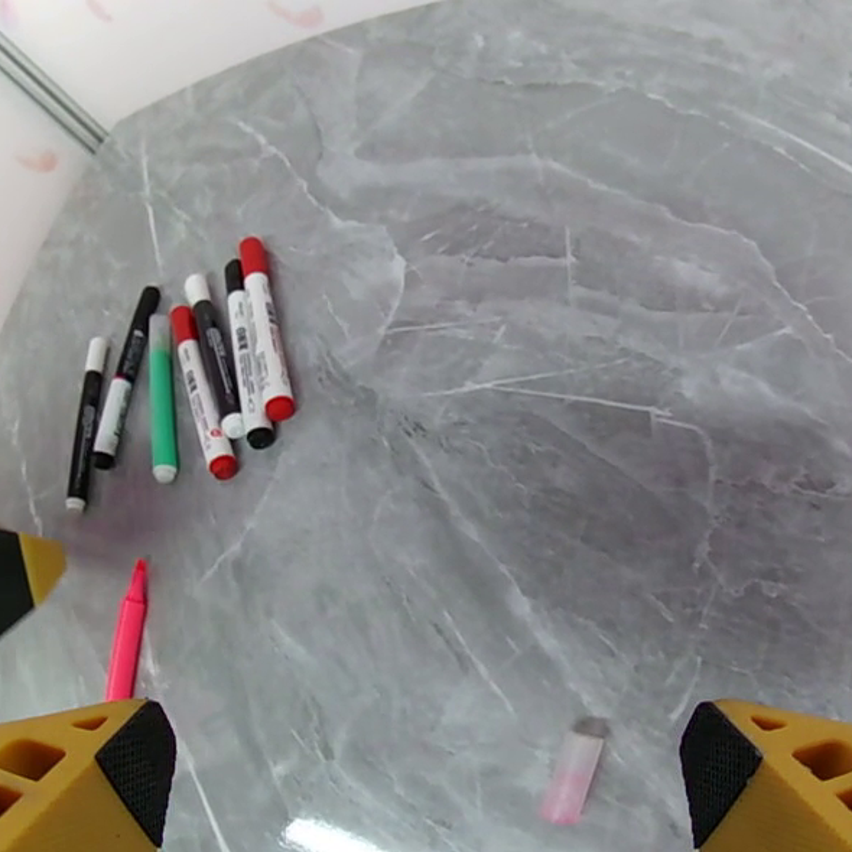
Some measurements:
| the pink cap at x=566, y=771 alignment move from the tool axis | Right 50 millimetres, then down 115 millimetres. |
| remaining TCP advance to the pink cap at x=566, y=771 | 63 millimetres. |
